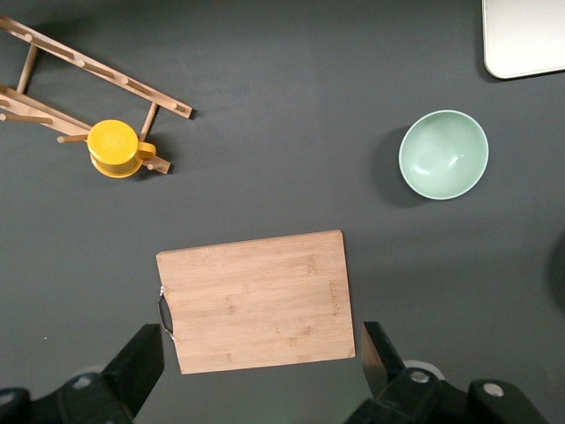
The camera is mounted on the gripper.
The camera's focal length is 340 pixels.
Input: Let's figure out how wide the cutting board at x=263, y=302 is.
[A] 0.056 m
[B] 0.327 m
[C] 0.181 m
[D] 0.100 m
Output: [B]
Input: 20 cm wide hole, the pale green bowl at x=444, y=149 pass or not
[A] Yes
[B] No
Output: [A]
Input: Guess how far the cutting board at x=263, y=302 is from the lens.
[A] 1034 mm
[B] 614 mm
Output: [B]
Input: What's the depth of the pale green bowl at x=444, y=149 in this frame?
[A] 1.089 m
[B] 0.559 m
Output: [B]
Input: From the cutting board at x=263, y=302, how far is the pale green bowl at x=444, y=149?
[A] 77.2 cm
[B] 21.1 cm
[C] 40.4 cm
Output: [C]
